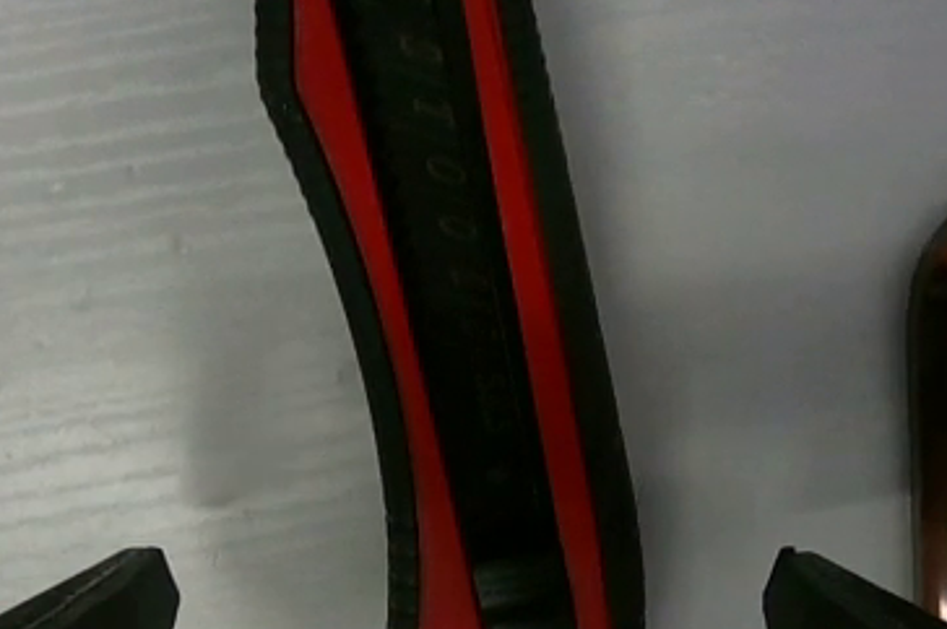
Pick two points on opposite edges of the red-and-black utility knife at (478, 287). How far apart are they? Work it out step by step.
Real size ≈ 3.0 cm
Edges: (346, 315), (585, 265)
Size in pixels = √((585 − 346)² + (315 − 265)²) = 244 px
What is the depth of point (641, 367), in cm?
14.7
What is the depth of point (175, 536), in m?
0.162
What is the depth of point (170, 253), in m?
0.140
